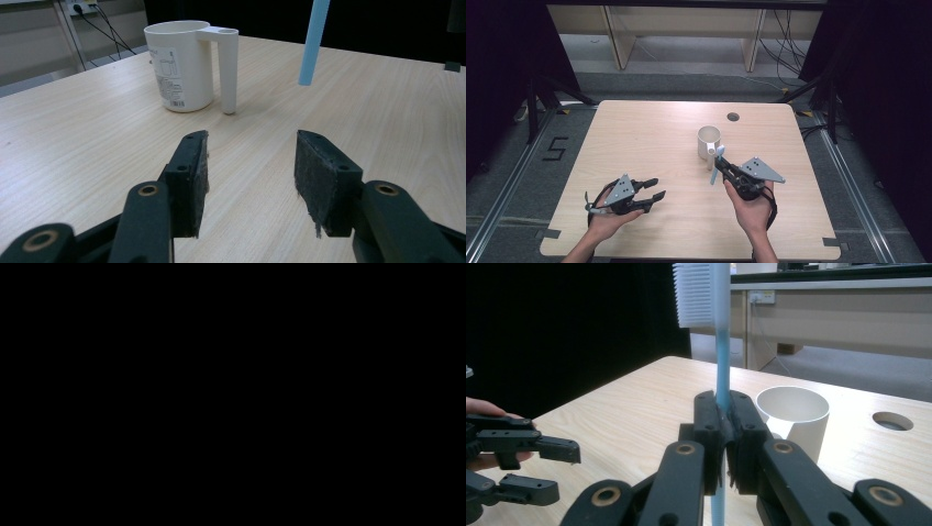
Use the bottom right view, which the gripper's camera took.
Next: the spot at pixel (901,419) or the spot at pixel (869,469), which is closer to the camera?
spot at pixel (869,469)
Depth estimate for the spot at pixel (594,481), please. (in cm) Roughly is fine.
31
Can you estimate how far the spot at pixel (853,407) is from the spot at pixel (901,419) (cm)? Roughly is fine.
6
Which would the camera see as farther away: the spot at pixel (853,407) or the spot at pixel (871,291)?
spot at pixel (871,291)
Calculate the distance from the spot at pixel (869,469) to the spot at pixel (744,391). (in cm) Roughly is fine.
24
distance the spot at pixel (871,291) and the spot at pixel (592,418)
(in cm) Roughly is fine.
149
